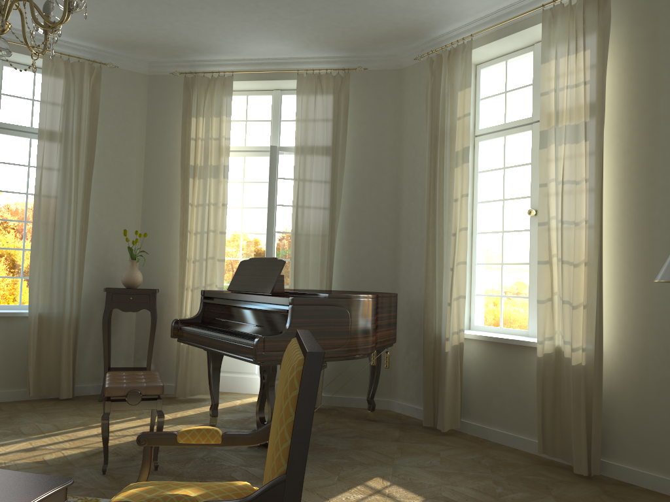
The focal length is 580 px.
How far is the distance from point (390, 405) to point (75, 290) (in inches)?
133

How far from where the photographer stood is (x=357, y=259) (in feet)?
19.6

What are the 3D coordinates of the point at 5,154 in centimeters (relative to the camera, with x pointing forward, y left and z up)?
(591, 336, 98)

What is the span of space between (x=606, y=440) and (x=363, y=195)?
10.4 ft

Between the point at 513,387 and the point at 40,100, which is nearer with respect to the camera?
the point at 513,387

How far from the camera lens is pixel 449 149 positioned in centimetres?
516

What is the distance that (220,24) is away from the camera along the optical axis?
535cm

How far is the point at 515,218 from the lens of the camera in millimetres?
5124

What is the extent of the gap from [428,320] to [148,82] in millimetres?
4049

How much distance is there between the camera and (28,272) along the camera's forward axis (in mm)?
6010

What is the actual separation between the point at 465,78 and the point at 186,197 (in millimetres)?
3085

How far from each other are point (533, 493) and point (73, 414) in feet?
12.8

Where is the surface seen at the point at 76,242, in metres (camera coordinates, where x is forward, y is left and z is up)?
(5.82, 2.59, 0.08)

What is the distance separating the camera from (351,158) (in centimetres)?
604

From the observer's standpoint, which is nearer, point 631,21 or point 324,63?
point 631,21

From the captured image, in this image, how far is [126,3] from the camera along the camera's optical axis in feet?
16.4

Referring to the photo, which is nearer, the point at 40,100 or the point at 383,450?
the point at 383,450

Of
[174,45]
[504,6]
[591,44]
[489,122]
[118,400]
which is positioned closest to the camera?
[118,400]

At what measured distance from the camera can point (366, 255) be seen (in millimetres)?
5960

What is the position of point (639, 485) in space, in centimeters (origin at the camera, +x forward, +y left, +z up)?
(380, -200, -154)

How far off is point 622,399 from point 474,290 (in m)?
1.75

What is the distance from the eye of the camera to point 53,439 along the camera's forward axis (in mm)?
4381

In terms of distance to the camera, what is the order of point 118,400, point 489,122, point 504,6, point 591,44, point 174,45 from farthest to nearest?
point 174,45 > point 489,122 > point 504,6 > point 591,44 > point 118,400
